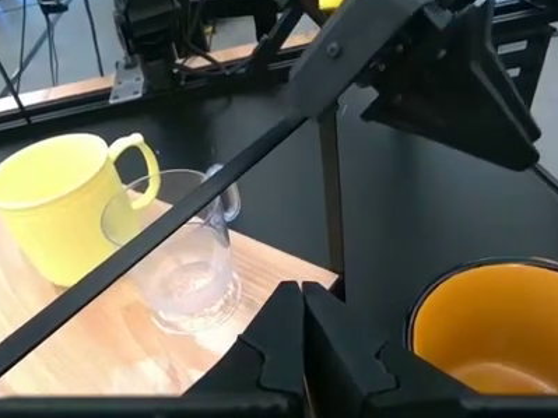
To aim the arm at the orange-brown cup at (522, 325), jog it 5.4 inches to the right and 3.2 inches down.
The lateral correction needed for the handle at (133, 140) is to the left.
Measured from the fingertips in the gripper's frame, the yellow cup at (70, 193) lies 5.2 inches to the left, 0.9 inches down and 7.2 inches forward.
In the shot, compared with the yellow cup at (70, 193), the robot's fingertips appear lower.
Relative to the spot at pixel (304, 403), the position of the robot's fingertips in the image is higher.
